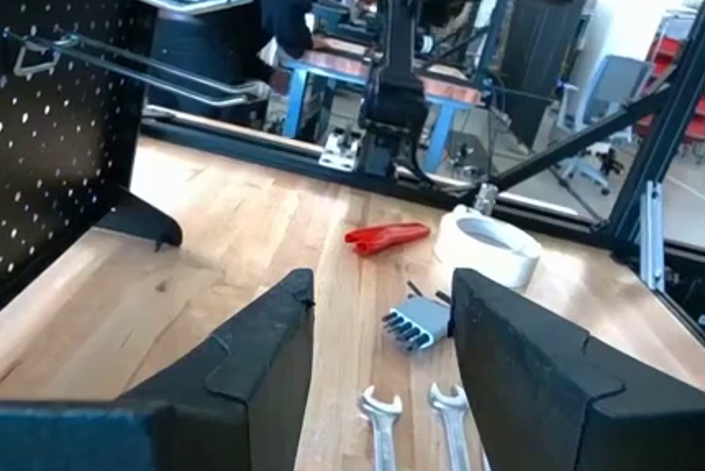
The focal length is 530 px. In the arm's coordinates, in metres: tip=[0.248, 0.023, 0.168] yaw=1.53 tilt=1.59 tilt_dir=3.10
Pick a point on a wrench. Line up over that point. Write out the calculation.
Wrench: at (382, 412)
Spot straight below the gripper: below the picture
Offset right in the picture ≈ 0.054 m
Offset up in the picture ≈ 0.181 m
Picture right, in the arm's axes = (cos(yaw), sin(yaw)) = (cos(1.53), sin(1.53)) = (0.041, 0.999)
Picture up, in the arm's axes = (-sin(yaw), cos(yaw)) = (-0.999, 0.041)
Move = offset right * picture right + offset up * picture up = 0.054 * (0.041, 0.999) + 0.181 * (-0.999, 0.041) = (-0.179, 0.061) m
New position = tip + move = (0.248, 0.023) + (-0.179, 0.061) = (0.069, 0.084) m
Length of the move = sqrt((-0.179)^2 + 0.061^2) = 0.189 m
Already lined up (within 0.02 m)? 0.189 >= 0.02, so no
